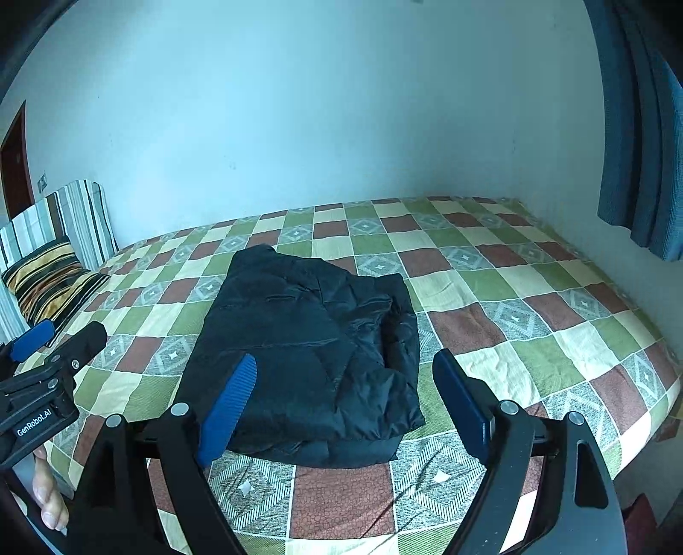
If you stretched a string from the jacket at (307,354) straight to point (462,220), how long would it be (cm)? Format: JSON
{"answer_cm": 66.1}

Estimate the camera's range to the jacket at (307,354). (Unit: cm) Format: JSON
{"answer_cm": 25.2}

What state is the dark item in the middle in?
It is folded into a compact bundle and lying flat.

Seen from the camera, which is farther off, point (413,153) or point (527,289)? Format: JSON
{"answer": "point (413,153)"}

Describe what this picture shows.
A dark puffy jacket lies folded on a bed with a green, brown and cream checked cover, with gripper jaws in the foreground and striped cushions at the left.

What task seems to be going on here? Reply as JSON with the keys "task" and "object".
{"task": "folding clothing", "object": "dark puffy jacket"}

